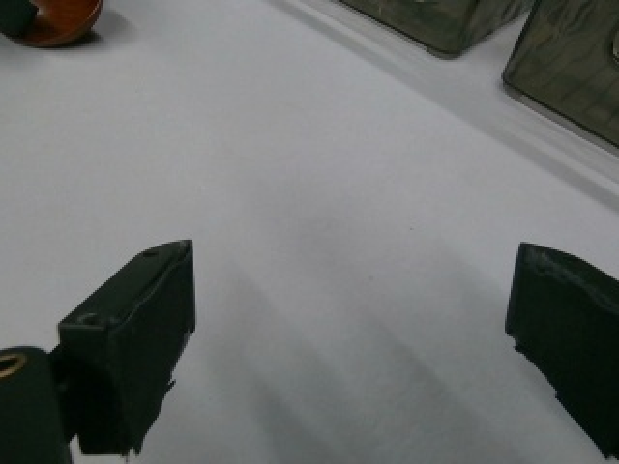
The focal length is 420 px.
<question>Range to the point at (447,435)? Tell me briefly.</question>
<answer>From where the picture was taken, the point at (447,435) is about 113 mm away.</answer>
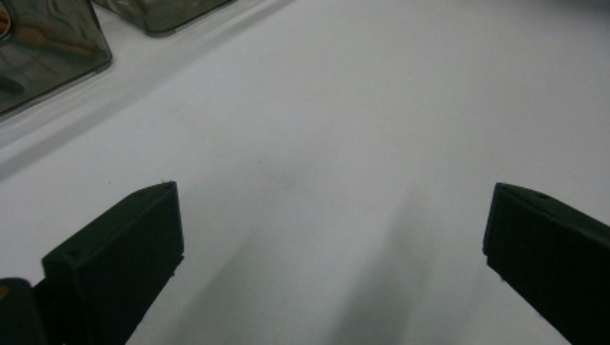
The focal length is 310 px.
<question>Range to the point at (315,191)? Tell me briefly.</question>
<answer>From where the picture was taken, the point at (315,191) is about 138 mm away.</answer>
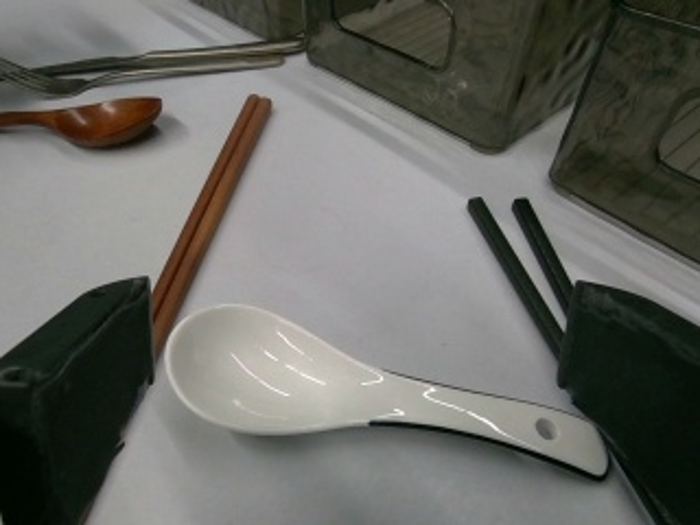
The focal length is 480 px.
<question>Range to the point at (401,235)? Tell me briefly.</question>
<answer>From where the picture was taken, the point at (401,235) is about 206 mm away.</answer>
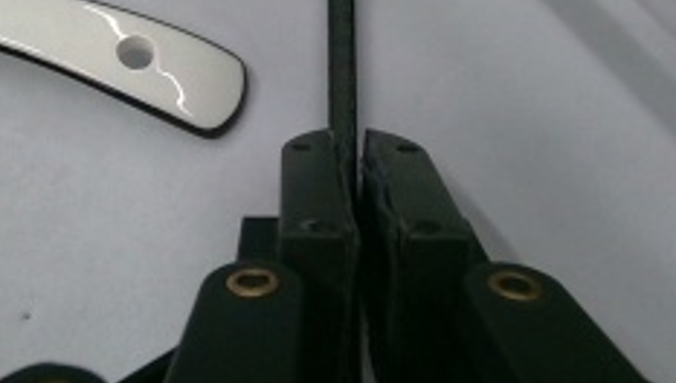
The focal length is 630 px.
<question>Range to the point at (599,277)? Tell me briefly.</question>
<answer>From where the picture was taken, the point at (599,277) is about 113 mm away.</answer>
